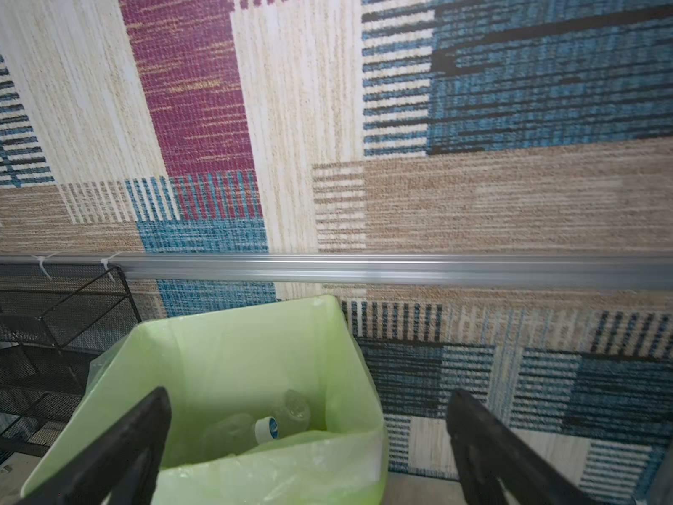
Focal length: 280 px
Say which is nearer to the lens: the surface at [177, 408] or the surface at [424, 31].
the surface at [424, 31]
